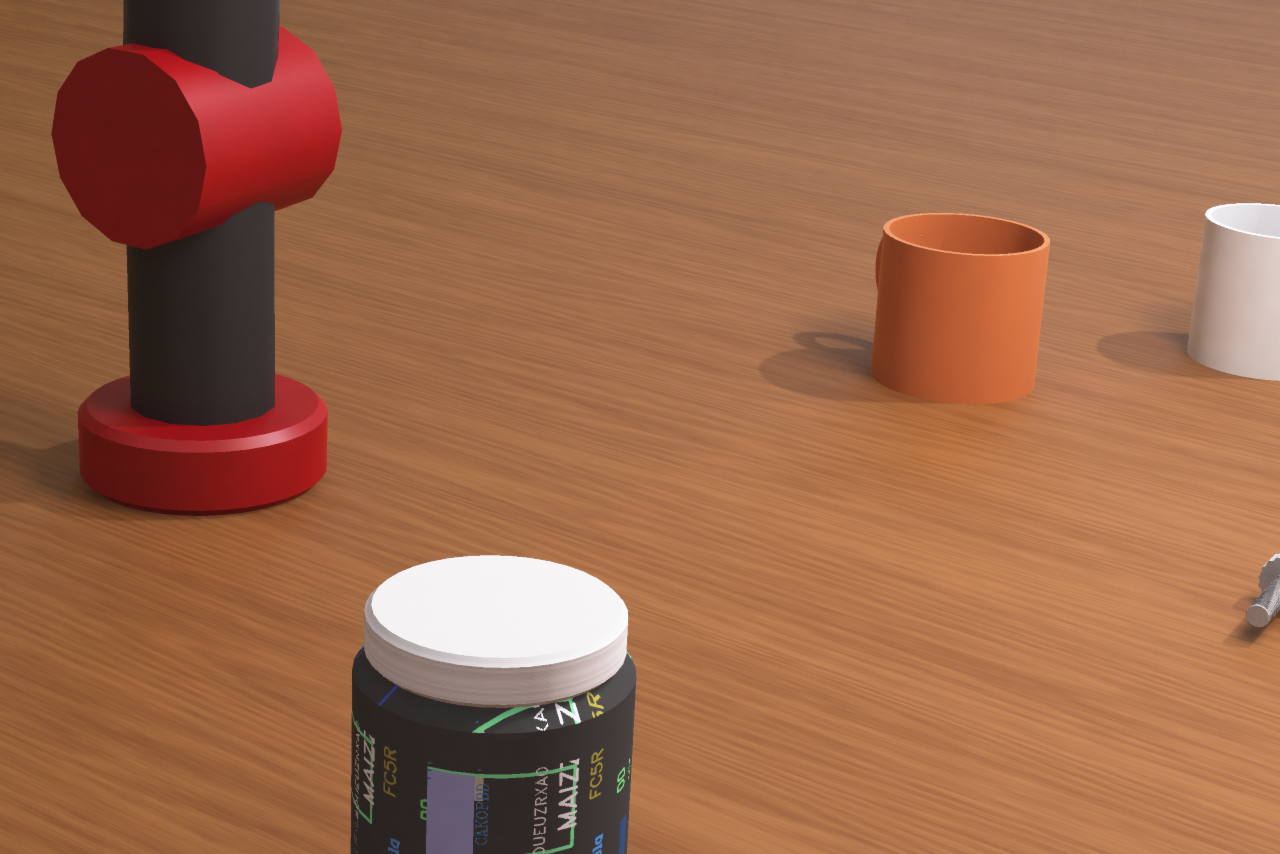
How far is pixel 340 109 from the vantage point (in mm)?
1814

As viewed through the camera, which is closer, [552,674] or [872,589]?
[552,674]

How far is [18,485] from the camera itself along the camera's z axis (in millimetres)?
1024

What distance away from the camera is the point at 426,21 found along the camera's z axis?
221.7cm

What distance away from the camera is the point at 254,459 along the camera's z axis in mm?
997

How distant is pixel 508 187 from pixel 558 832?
1.007 meters

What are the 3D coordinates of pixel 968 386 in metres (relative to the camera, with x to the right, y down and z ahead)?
(0.172, -0.021, 1.195)

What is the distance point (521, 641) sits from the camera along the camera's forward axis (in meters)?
0.624

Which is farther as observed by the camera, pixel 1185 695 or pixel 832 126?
pixel 832 126

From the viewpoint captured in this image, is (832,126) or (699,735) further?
(832,126)

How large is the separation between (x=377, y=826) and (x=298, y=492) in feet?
1.302

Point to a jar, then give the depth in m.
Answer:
[492, 712], 0.618 m

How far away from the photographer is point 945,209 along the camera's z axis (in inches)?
62.98

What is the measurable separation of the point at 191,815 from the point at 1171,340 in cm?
75.2

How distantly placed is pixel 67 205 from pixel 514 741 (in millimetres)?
965

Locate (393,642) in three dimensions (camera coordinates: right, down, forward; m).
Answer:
(-0.067, 0.059, 0.623)

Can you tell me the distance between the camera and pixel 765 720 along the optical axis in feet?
2.760

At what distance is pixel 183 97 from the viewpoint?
935 mm
